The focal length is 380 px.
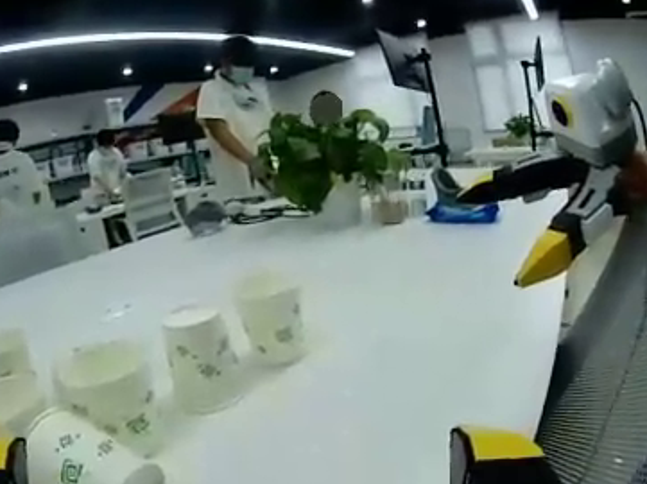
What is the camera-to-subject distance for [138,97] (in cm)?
520.1

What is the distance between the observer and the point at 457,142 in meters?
4.590

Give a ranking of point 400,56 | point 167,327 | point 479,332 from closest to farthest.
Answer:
1. point 167,327
2. point 479,332
3. point 400,56

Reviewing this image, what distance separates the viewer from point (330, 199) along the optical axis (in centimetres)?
95.1

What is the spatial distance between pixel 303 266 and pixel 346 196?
32.4 centimetres

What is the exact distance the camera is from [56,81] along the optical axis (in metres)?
3.961

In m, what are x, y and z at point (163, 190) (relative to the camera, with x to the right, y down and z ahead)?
(-1.364, -0.458, 3.053)

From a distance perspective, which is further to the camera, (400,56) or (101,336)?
(400,56)

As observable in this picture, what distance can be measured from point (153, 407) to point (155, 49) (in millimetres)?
5667

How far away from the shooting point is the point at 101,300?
24.60 inches

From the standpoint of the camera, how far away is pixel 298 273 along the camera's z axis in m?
0.656

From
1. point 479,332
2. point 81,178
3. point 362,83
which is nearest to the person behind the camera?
point 479,332

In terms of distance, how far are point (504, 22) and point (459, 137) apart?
2255 millimetres

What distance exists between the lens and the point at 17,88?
346.7cm

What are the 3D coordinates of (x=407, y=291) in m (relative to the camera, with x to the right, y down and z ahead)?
(0.120, 0.067, 0.522)

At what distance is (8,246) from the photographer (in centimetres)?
84.5

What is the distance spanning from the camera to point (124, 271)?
815 mm

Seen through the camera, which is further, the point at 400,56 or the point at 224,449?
the point at 400,56

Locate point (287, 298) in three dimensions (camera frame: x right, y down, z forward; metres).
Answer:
(-0.034, 0.054, 0.357)

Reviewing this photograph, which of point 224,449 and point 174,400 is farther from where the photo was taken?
point 174,400

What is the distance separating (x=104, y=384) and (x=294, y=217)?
3.222 ft

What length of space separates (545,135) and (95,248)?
3657 mm

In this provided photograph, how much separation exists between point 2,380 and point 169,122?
14.026 ft
